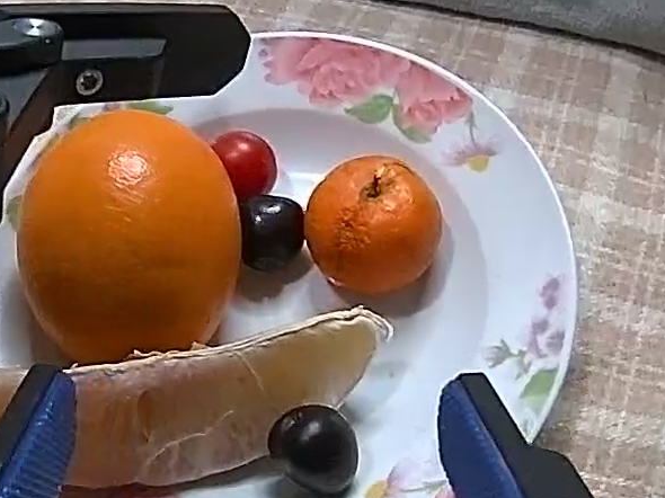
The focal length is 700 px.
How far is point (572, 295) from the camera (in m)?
0.170
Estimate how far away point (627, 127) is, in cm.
23.7
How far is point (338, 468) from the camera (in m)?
0.157
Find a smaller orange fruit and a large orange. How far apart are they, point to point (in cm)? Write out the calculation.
Smaller orange fruit: at (373, 228), depth: about 18.9 cm
Large orange: at (130, 212), depth: about 16.8 cm
Gap across the image: about 6.3 cm
Depth gap = 18.9 - 16.8 = 2.1 cm
Straight-line distance = sqrt(gap across the image^2 + depth gap^2) = sqrt(6.3^2 + 2.1^2) = 6.6 cm
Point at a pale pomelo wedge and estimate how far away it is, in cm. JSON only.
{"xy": [161, 416], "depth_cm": 16.5}
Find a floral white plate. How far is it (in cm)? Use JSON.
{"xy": [493, 303], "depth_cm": 18.7}
